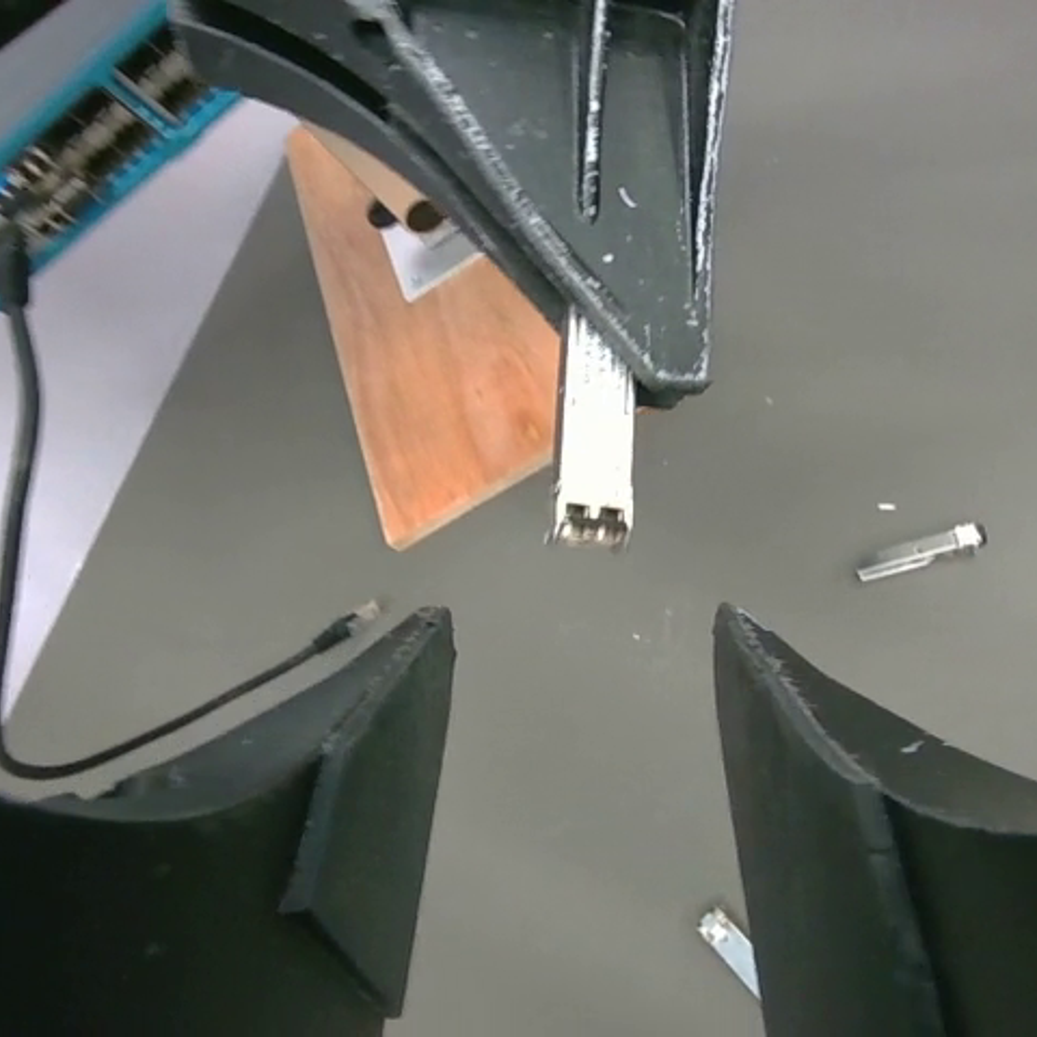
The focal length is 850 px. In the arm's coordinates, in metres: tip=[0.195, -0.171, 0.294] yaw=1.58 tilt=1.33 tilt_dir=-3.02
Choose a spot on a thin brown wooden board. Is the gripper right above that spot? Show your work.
Thin brown wooden board: pixel (450, 372)
Where the gripper would land: (857, 797)
Gap right in the image ≈ -0.221 m
Gap up in the image ≈ 0.277 m
Image right, in the arm's axes = (cos(yaw), sin(yaw)) = (cos(1.58), sin(1.58)) = (-0.009, 1.000)
Image up, in the arm's axes = (-sin(yaw), cos(yaw)) = (-1.000, -0.009)
Move = gap right · image right + gap up · image up = -0.221 · (-0.009, 1.000) + 0.277 · (-1.000, -0.009) = (-0.275, -0.223) m
New position = tip + move = (0.195, -0.171) + (-0.275, -0.223) = (-0.080, -0.394) m
Length of the move = √((-0.275)² + (-0.223)²) = 0.354 m
Lined up (within 0.02 m)? 0.354 ≥ 0.02, so no
